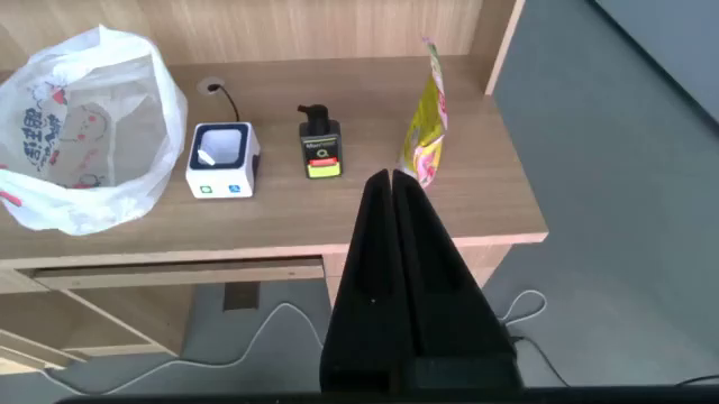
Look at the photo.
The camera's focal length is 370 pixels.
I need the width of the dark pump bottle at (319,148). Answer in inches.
2.4 inches
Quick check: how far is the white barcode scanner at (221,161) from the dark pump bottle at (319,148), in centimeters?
15.7 centimeters
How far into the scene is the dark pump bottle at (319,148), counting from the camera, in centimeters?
57.0 centimeters
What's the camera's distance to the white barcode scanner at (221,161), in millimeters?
582 millimeters
